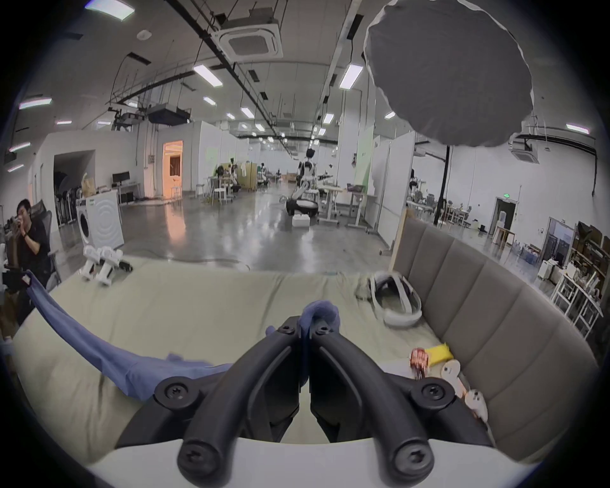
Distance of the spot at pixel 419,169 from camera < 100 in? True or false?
false
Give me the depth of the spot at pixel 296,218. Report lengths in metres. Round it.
3.39 m
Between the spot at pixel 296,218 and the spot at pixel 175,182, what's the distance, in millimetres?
5806 mm
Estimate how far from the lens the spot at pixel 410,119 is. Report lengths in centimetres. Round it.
67 cm
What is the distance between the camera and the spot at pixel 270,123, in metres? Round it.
6.16 m
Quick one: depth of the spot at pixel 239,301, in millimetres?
657 mm
